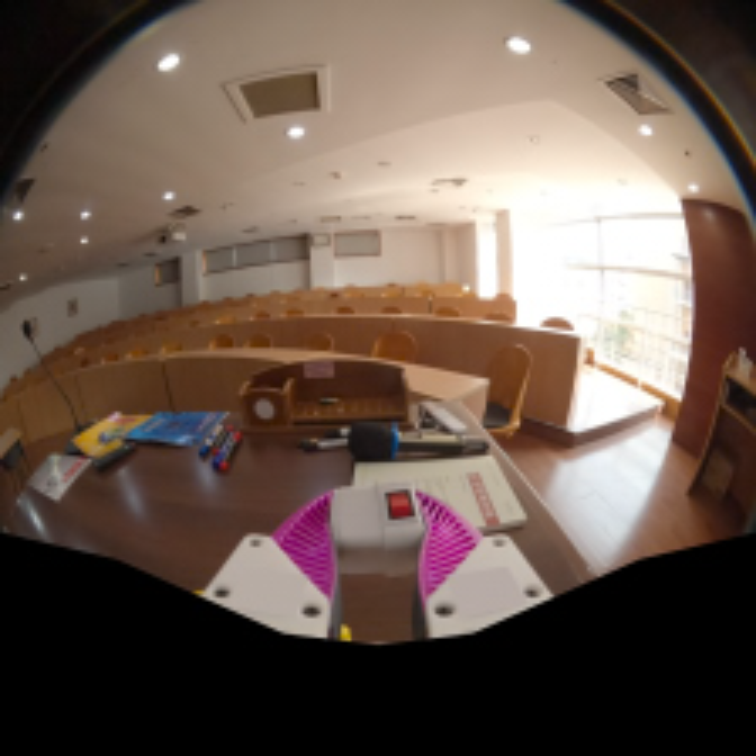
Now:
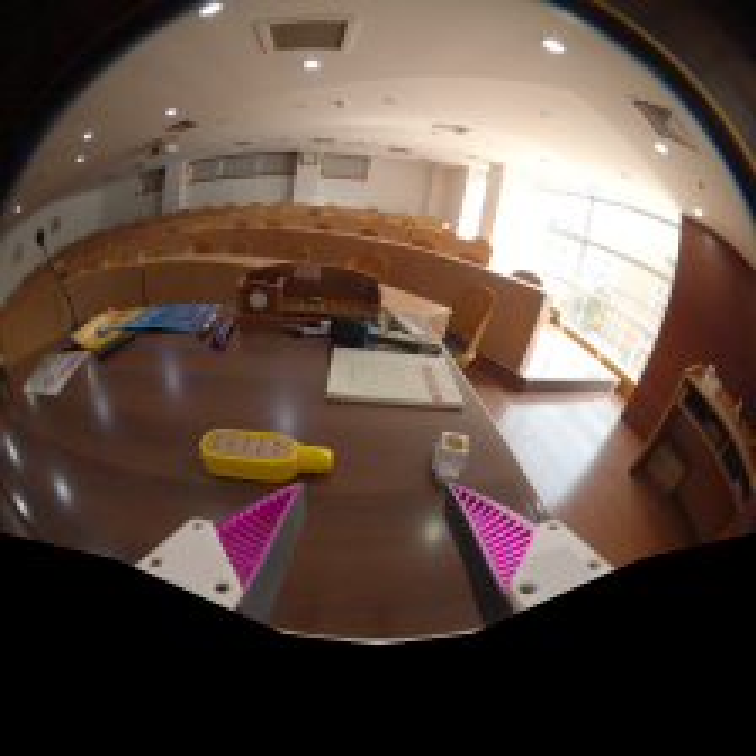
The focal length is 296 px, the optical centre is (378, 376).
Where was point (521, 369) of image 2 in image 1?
[568, 423]
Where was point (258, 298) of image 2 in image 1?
[264, 407]
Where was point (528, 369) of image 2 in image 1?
[574, 421]
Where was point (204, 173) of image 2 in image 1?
[219, 264]
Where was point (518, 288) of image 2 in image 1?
[550, 339]
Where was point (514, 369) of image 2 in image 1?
[562, 426]
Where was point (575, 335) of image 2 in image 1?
[612, 370]
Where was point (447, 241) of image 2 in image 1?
[470, 304]
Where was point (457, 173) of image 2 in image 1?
[466, 231]
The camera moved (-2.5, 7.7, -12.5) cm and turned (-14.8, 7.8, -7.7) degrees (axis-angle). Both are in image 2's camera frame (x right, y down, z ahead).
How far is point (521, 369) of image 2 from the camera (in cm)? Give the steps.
Match in image 1: (568, 423)
Lens distortion: too large to triangulate
Depth: about 250.8 cm
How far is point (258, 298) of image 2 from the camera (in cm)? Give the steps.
Match in image 1: (264, 407)
Lens distortion: too large to triangulate
Depth: about 73.1 cm
